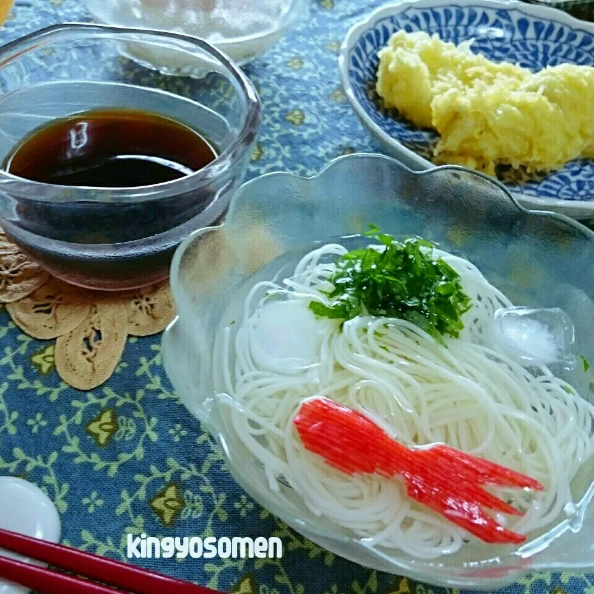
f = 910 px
<question>Seen from the camera, which is farther off, the brown dipping sauce located at [110, 150] or pixel [375, 451]?</question>
<answer>The brown dipping sauce located at [110, 150].</answer>
<question>How far from the camera would you say the chopped green shiso garnish located at [397, 287] is, in centimetres?</question>
<answer>Roughly 29.1 cm.</answer>
<question>What's farther from the viewpoint: pixel [168, 103] or pixel [74, 471]?</question>
<answer>Pixel [168, 103].</answer>
